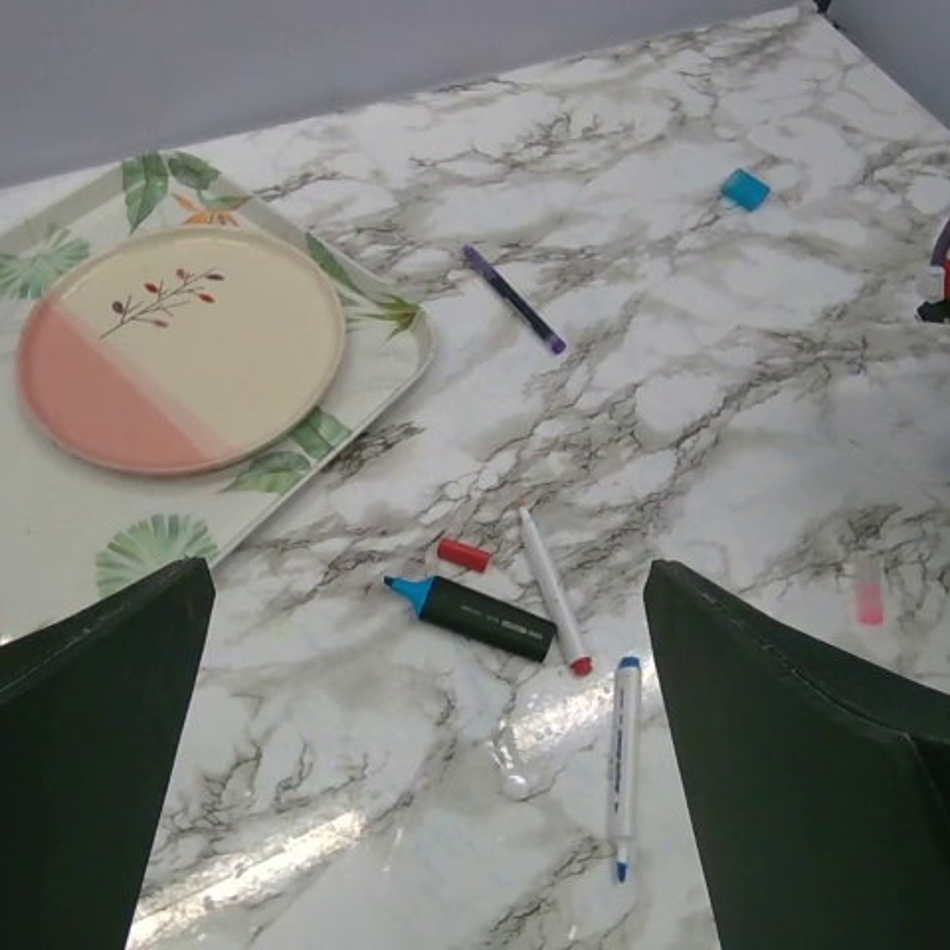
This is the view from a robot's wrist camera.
Looking through the camera, which side of the red cap @ <462, 555> does the blue-tipped pen @ <624, 737> not sit on, left or right?
left
After flipping this image so top swaps with bottom, is the blue-tipped pen @ <624, 737> on the left or right?
right
